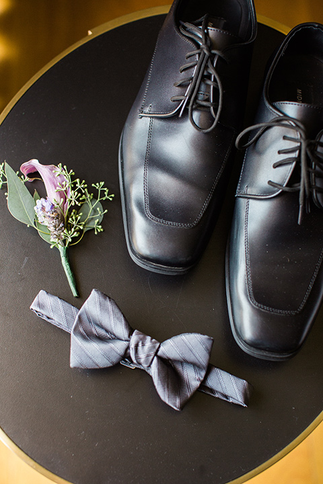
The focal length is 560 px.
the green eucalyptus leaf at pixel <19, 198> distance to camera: 49.1 centimetres
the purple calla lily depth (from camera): 49.9 centimetres
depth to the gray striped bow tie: 44.3 centimetres
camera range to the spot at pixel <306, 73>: 50.7 centimetres
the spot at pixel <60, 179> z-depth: 50.5 centimetres
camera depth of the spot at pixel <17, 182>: 49.2 centimetres
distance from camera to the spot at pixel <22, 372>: 45.9 centimetres
